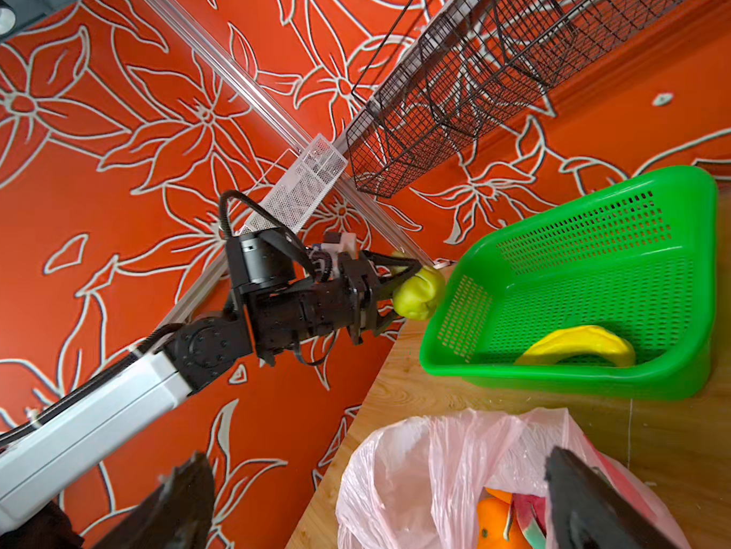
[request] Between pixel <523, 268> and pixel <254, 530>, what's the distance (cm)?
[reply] They're about 70.0 cm apart.
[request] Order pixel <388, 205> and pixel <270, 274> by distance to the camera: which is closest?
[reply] Pixel <270, 274> is closer.
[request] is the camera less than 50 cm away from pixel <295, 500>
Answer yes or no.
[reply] No.
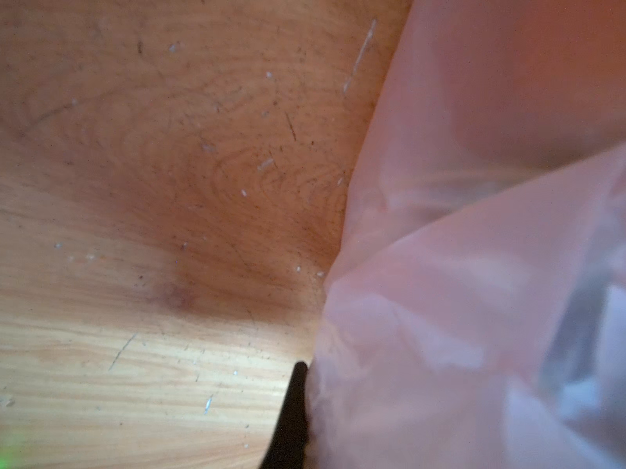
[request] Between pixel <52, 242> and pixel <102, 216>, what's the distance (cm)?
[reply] They're about 1.8 cm apart.
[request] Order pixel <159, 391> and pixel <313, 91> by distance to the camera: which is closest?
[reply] Pixel <313, 91> is closer.
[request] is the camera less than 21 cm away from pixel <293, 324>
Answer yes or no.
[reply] Yes.
